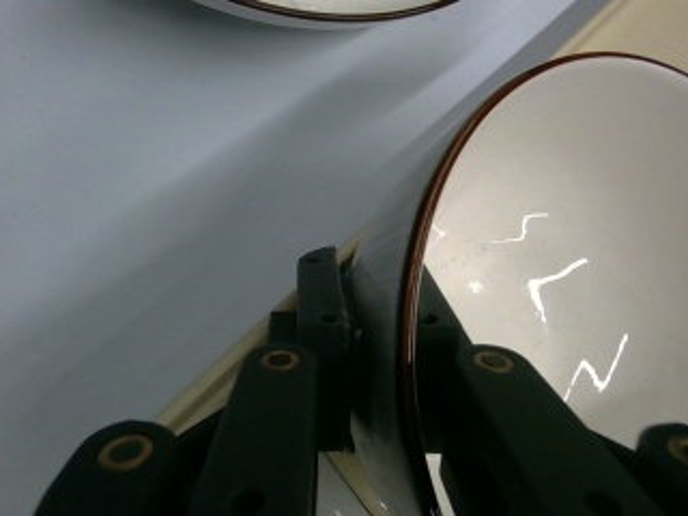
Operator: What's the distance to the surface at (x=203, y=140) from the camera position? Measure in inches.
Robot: 5.0in
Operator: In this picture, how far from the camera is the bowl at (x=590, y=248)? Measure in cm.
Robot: 13.8cm
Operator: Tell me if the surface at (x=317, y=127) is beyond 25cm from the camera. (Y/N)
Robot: N
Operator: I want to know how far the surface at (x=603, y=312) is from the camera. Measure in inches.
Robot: 5.6in
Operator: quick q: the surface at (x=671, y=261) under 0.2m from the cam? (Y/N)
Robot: Y
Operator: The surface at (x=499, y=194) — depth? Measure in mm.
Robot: 121mm
